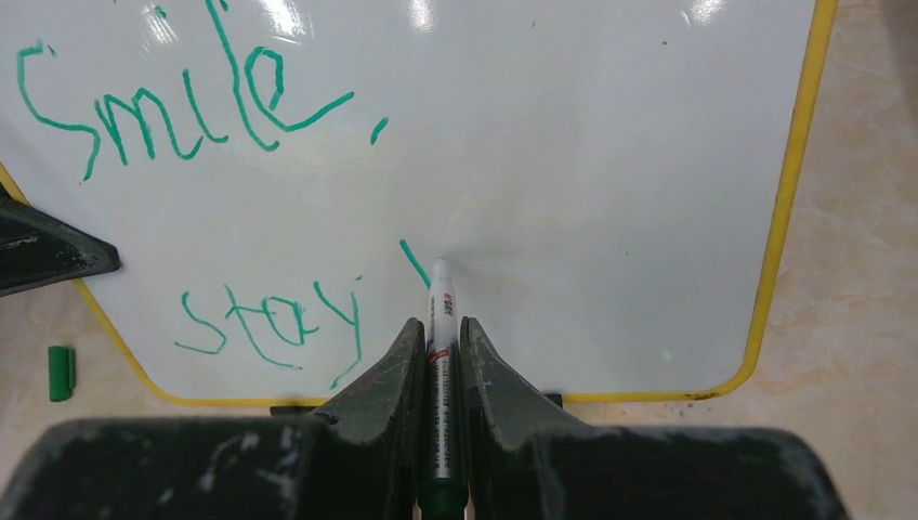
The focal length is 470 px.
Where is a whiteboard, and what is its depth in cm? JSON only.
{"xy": [262, 138], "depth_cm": 19.8}
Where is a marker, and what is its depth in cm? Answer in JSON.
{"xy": [444, 488], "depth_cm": 8.6}
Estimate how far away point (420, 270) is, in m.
0.228
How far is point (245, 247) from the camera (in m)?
0.228
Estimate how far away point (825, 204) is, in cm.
29.3
